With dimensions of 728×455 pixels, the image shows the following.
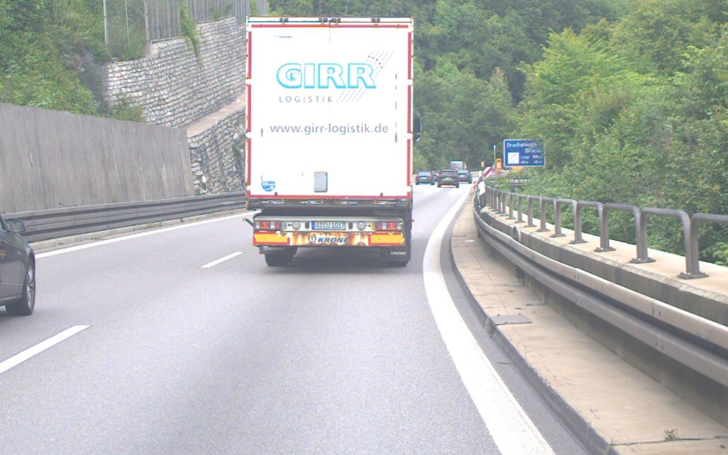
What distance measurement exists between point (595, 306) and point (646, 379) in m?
2.17

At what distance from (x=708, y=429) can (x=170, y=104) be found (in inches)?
2226

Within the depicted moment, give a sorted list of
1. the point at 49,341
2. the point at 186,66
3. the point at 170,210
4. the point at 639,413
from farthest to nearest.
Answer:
the point at 186,66 → the point at 170,210 → the point at 49,341 → the point at 639,413

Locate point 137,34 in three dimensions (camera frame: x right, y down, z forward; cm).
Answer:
(-800, -676, 6527)

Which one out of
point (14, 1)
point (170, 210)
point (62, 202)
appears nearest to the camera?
point (62, 202)

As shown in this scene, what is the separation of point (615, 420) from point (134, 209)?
37.7m

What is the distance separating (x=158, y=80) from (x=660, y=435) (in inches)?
2210

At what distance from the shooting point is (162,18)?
66.9 metres

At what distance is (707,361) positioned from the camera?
10.2 meters

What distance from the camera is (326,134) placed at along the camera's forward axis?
27.4 meters

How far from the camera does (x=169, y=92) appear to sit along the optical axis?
65901mm

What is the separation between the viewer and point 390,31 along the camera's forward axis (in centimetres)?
2728

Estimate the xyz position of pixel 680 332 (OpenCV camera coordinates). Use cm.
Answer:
(188, 62, 1106)

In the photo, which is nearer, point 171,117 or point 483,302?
point 483,302

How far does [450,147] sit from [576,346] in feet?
39.9

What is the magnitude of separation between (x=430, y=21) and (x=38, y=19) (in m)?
32.1

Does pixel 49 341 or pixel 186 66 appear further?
pixel 186 66

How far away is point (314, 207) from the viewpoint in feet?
90.1

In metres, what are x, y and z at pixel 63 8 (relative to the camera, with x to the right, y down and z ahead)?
(-9.46, -6.84, 57.91)

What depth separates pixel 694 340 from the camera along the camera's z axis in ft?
35.4

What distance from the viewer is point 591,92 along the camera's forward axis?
247 ft

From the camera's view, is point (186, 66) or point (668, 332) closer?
point (668, 332)

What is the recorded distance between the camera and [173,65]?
67.1m
